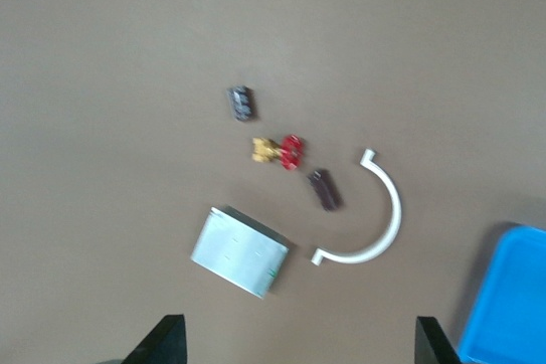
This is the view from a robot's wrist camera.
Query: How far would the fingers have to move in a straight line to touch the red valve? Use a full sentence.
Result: From the end effector fingertips to the red valve it is 42.8 cm.
